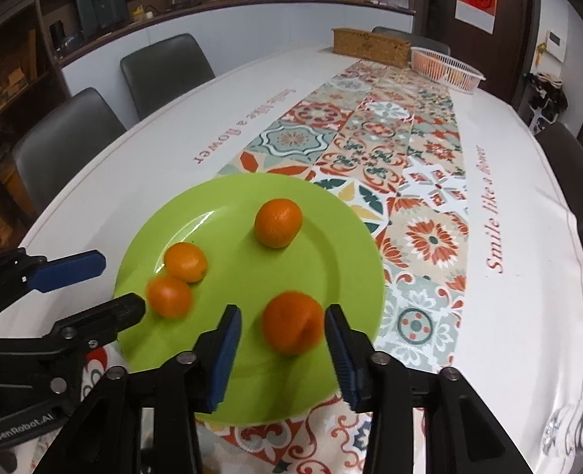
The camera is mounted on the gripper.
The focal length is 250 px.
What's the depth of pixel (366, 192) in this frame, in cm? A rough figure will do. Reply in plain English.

Its depth is about 26 cm.

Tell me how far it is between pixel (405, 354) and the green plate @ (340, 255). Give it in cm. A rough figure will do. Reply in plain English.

Roughly 9 cm.

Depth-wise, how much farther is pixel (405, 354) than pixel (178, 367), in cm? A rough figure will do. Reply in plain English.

That's about 9 cm.

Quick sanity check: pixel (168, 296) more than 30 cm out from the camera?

no

